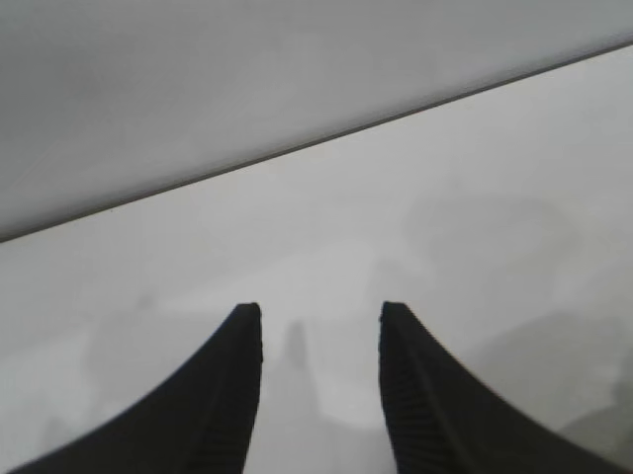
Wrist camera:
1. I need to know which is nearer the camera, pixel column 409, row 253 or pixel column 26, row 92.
Pixel column 26, row 92.
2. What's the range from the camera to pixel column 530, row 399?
269 mm.
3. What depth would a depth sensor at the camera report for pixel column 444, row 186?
308 mm.
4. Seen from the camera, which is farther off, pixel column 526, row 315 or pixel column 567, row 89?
Pixel column 567, row 89.
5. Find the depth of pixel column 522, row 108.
335 mm.
